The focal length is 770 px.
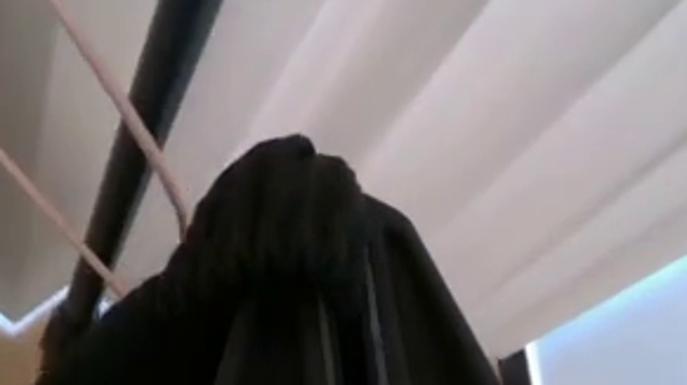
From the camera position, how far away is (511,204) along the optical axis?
44.48 inches

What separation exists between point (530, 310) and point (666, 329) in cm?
23.6

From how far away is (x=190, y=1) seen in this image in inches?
9.98

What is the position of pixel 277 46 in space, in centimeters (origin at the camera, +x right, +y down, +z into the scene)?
(-7.3, -15.9, 83.9)

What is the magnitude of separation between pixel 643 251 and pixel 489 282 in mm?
249

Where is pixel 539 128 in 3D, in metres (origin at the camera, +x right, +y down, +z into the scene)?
(0.246, -0.078, 0.987)

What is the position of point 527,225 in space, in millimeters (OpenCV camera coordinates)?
(279, 53, 1180)

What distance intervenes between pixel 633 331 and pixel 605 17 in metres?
0.747

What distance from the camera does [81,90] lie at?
0.892 meters

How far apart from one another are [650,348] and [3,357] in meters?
1.113

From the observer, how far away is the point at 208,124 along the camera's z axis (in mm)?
937

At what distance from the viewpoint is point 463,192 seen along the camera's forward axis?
3.615 feet

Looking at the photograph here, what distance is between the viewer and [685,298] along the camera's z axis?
1.288 m

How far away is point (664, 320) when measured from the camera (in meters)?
1.319

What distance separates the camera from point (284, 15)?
0.799 metres

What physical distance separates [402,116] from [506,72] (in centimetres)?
13.4

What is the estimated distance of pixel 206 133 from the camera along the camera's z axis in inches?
37.58

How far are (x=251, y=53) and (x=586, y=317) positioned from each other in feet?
3.103
